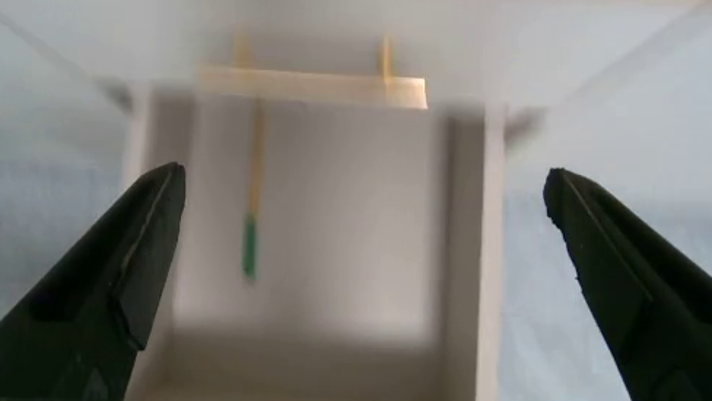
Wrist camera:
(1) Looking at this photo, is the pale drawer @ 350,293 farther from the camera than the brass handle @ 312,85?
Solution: yes
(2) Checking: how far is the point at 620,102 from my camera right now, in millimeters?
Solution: 385 mm
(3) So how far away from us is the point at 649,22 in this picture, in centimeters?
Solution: 25.7 cm
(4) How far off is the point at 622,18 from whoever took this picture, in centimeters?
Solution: 25.3 cm
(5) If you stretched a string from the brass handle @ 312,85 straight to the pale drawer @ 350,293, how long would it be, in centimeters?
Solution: 31.8 cm
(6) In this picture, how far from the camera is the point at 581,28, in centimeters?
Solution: 26.6 cm
